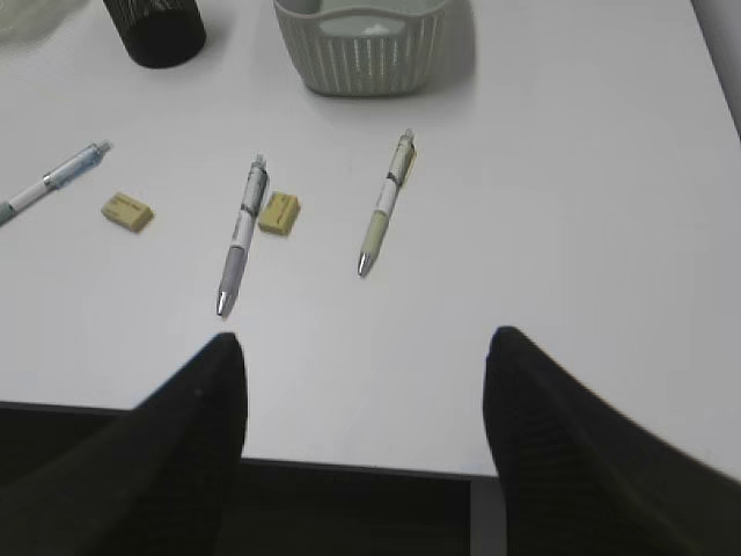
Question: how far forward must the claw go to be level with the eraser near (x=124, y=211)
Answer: 32.0 cm

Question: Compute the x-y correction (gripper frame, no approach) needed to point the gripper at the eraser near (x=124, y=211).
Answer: 18.1 cm left / 7.7 cm down

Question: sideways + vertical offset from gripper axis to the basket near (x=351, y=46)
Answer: 0.5 cm left / 3.7 cm up

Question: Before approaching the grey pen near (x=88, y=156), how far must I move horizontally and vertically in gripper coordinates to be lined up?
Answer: 22.5 cm left / 4.8 cm down

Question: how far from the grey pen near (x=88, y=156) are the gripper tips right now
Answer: 43.9 cm

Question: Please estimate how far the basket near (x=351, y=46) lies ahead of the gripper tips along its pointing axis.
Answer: 38.2 cm

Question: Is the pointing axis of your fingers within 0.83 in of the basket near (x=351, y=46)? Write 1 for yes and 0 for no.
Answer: 0

